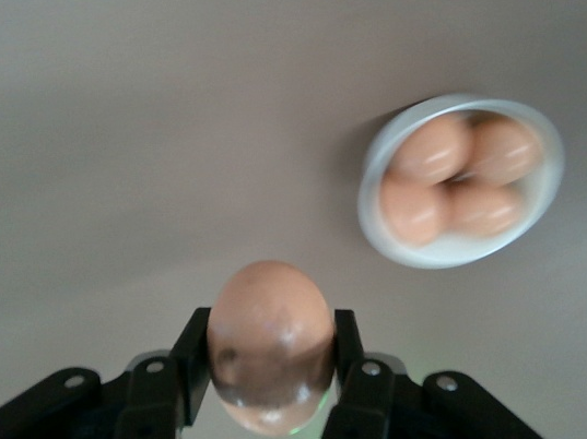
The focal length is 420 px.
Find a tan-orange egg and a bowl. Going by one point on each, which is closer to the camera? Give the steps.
Tan-orange egg: at (431, 155), depth ≈ 24.4 cm
Bowl: at (453, 248), depth ≈ 28.5 cm
Comparison: 24.4 < 28.5
Answer: tan-orange egg
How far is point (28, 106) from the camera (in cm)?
26.2
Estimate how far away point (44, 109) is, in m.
0.264
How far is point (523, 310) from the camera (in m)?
0.384
